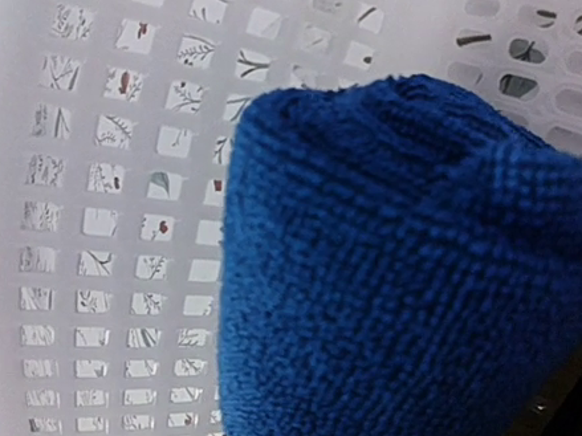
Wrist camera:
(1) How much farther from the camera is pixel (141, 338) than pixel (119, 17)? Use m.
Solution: 0.031 m
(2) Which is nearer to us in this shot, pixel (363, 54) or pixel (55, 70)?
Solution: Pixel (55, 70)
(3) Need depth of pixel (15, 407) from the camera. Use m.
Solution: 0.101 m
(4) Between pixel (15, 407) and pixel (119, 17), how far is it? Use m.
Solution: 0.102 m
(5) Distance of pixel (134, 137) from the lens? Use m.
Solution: 0.094 m
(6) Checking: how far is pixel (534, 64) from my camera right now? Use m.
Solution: 0.094 m
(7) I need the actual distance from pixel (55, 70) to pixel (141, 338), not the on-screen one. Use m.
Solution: 0.069 m
